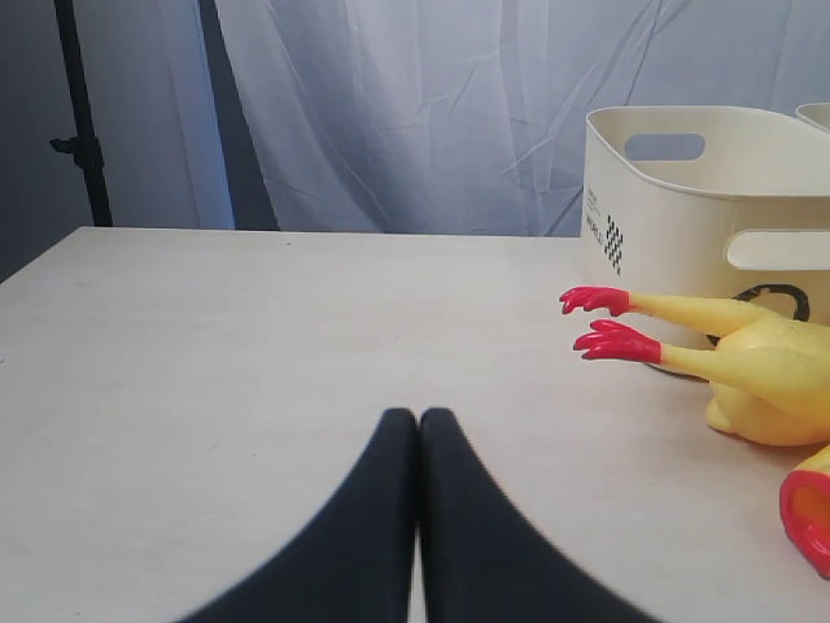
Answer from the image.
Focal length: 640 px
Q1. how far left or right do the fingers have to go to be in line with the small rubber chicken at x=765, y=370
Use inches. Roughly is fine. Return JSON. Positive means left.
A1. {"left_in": -8}

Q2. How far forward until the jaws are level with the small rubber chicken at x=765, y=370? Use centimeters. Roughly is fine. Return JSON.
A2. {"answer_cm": 21}

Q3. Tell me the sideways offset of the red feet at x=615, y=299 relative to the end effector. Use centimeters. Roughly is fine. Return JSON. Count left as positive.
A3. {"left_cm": -12}

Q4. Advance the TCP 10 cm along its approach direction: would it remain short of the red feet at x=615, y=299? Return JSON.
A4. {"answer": true}

